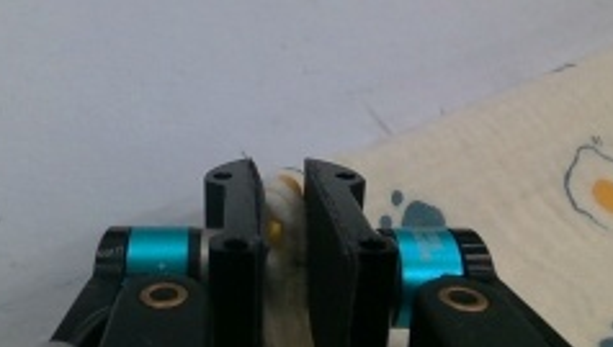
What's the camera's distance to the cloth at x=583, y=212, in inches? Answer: 4.9 in
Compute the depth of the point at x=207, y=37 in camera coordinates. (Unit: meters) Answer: 0.158 m
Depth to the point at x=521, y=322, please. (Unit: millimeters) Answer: 69 mm
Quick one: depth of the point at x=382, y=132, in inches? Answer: 6.3 in
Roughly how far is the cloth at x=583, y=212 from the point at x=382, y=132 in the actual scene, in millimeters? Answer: 55 mm
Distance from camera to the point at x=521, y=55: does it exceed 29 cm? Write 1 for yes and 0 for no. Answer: 0
